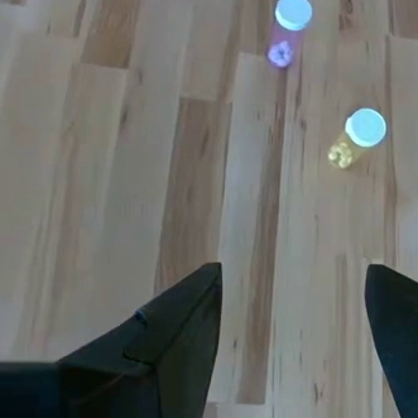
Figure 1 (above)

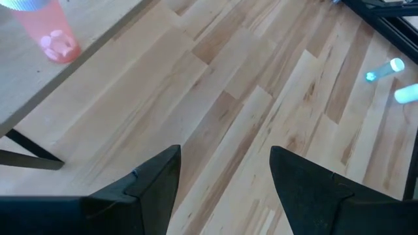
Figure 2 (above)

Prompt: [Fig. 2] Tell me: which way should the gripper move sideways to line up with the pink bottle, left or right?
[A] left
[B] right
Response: A

